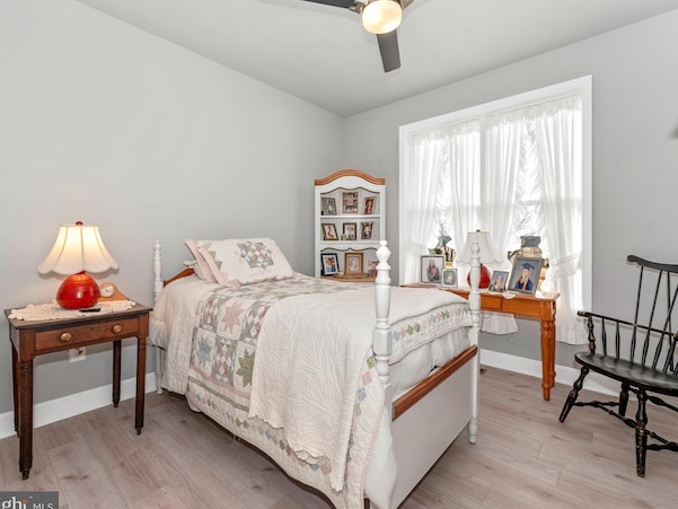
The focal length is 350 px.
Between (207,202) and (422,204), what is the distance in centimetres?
216

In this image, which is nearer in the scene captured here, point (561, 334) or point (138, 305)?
point (138, 305)

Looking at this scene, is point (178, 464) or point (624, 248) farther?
point (624, 248)

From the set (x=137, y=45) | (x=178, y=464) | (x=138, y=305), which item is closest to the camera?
(x=178, y=464)

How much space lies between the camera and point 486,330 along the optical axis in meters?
3.32

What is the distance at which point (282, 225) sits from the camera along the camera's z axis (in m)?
3.72

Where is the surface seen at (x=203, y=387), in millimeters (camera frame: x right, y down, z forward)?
(-792, 777, 2056)

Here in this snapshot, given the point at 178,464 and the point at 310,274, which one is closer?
the point at 178,464

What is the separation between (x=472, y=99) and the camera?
3393mm

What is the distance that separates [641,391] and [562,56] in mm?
2549

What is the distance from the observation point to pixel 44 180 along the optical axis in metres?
2.19

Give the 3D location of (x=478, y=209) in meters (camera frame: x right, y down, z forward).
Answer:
(1.33, -0.43, 3.39)

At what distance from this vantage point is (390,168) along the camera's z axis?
4043mm

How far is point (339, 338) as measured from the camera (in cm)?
143

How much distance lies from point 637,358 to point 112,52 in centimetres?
439

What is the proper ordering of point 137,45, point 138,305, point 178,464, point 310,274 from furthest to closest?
point 310,274
point 137,45
point 138,305
point 178,464

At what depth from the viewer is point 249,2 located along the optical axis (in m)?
2.30

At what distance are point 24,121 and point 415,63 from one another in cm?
293

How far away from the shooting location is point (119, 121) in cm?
250

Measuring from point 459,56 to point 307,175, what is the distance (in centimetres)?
187

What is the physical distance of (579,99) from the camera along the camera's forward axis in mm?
2833

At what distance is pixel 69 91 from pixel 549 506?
11.6 ft

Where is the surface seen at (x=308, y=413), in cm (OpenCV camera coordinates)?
(-13, 66, 146)
